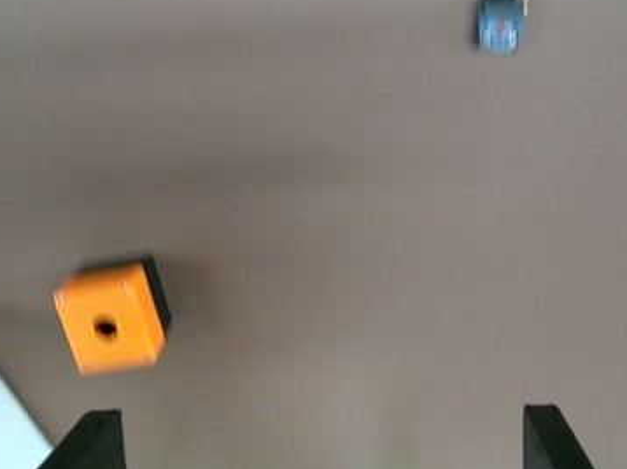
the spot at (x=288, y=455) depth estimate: 74.4 centimetres
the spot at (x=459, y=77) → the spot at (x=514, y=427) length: 37.7 centimetres
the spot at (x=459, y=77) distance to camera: 57.2 centimetres
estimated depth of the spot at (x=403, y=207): 62.4 centimetres
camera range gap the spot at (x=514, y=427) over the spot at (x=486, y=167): 11.2 centimetres
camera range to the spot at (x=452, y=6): 54.9 centimetres
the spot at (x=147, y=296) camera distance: 63.0 centimetres
